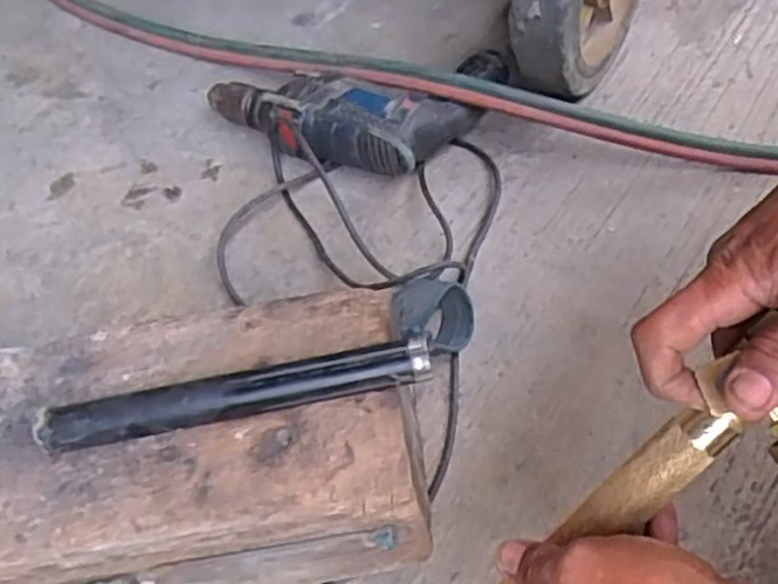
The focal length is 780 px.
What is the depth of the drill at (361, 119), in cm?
79.1
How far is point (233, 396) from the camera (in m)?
0.458
